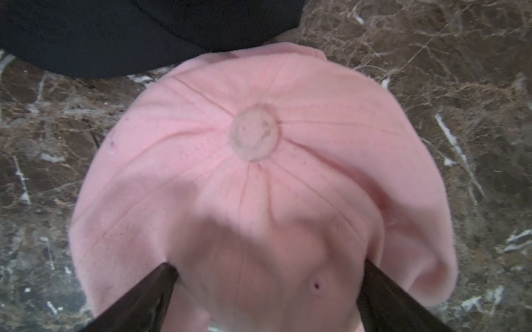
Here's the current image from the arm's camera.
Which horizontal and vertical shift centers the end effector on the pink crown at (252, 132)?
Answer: Left by 0.2 inches, up by 2.5 inches
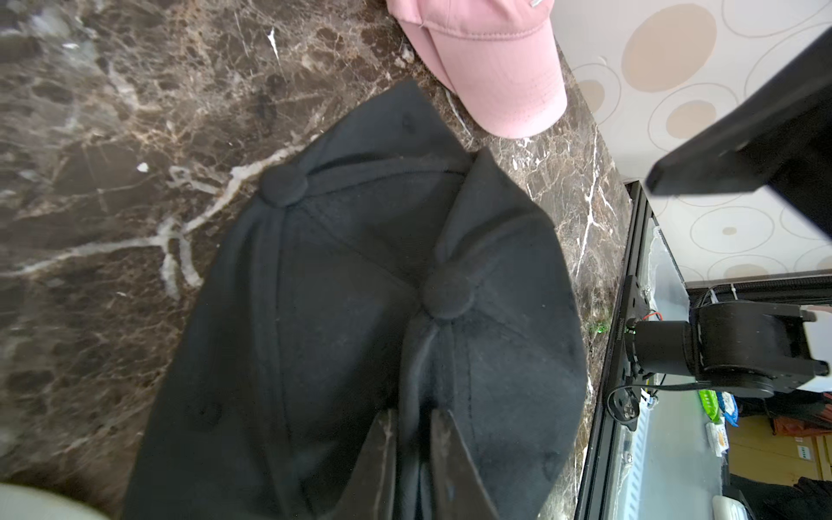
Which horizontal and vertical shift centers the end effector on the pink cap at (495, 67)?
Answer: Right by 2.7 inches, up by 4.4 inches
